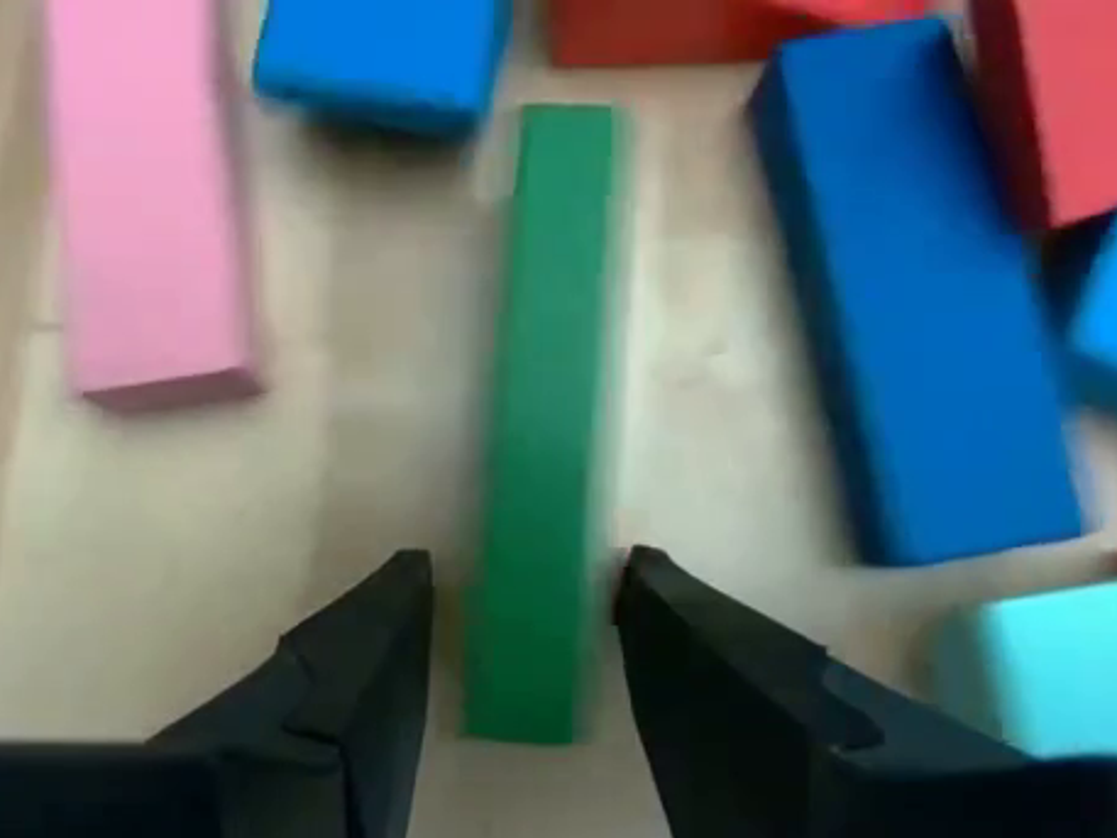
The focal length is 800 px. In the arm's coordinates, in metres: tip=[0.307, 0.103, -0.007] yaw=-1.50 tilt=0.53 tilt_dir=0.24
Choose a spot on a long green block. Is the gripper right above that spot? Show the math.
Long green block: pixel (543, 419)
Where the gripper would land: (533, 578)
Gap right in the picture ≈ 0.001 m
Gap up in the picture ≈ 0.020 m
Picture right, in the arm's axes = (cos(yaw), sin(yaw)) = (cos(-1.50), sin(-1.50)) = (0.071, -0.997)
Picture up, in the arm's axes = (-sin(yaw), cos(yaw)) = (0.997, 0.071)
Move = gap right × picture right + gap up × picture up = 0.001 × (0.071, -0.997) + 0.020 × (0.997, 0.071) = (0.020, 0.000) m
New position = tip + move = (0.307, 0.103) + (0.020, 0.000) = (0.327, 0.103) m
Length of the move = √(0.020² + 0.000²) = 0.02000 m
Lined up (within 0.02 m)? 0.02000 ≥ 0.02, so no
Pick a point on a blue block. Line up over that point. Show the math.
Blue block: pixel (908, 309)
Where the gripper would land: (533, 578)
Gap right in the picture ≈ 0.048 m
Gap up in the picture ≈ 0.034 m
Picture right, in the arm's axes = (cos(yaw), sin(yaw)) = (cos(-1.50), sin(-1.50)) = (0.071, -0.997)
Picture up, in the arm's axes = (-sin(yaw), cos(yaw)) = (0.997, 0.071)
Move = gap right × picture right + gap up × picture up = 0.048 × (0.071, -0.997) + 0.034 × (0.997, 0.071) = (0.037, -0.045) m
New position = tip + move = (0.307, 0.103) + (0.037, -0.045) = (0.344, 0.058) m
Length of the move = √(0.037² + (-0.045)²) = 0.058 m
Lined up before moving (within 0.02 m)? 0.058 ≥ 0.02, so no
